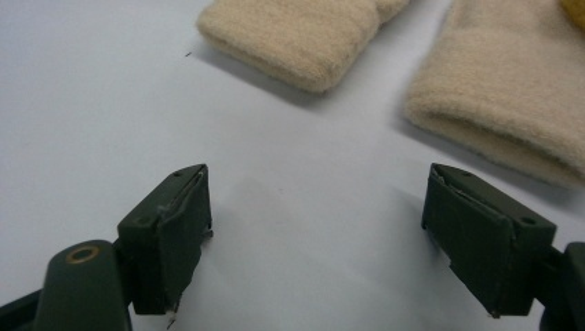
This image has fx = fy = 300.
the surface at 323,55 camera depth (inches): 4.7
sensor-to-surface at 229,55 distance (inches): 5.8
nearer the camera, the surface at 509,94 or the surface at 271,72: surface at 509,94
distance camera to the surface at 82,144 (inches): 4.8
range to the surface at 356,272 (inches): 3.9
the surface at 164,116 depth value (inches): 5.1
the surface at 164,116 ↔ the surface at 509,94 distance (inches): 5.3
